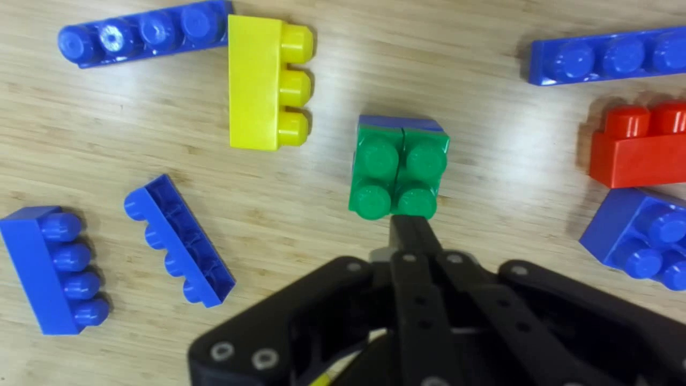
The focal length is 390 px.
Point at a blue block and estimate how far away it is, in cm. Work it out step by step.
Position in the image: (39, 229)
Edge pixels: (32, 207), (81, 330)
Apparent span = sqrt((81 - 32)^2 + (330 - 207)^2) = 132 px
Real span ≈ 12.8 cm
Depth = focal length * real span / apparent span = 390 * 12.8 / 132 = 37.8 cm
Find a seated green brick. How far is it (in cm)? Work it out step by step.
Position in the image: (379, 140)
Edge pixels: (368, 219), (381, 127)
Apparent span = sqrt((381 - 368)^2 + (219 - 127)^2) = 93 px
Real span ≈ 6.4 cm
Depth = focal length * real span / apparent span = 390 * 6.4 / 93 = 26.8 cm
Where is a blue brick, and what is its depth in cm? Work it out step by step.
Position in the image: (153, 204)
Edge pixels: (142, 187), (218, 304)
Apparent span = sqrt((218 - 142)^2 + (304 - 187)^2) = 140 px
Real span ≈ 12.7 cm
Depth = focal length * real span / apparent span = 390 * 12.7 / 140 = 35.4 cm
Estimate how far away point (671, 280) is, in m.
0.306
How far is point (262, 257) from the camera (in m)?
0.386
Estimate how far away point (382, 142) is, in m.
0.257
